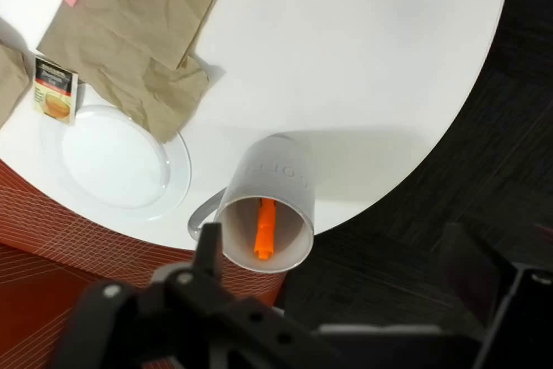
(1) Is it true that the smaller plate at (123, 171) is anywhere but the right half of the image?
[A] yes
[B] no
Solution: [A]
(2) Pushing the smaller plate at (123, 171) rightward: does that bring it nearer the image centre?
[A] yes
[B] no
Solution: [A]
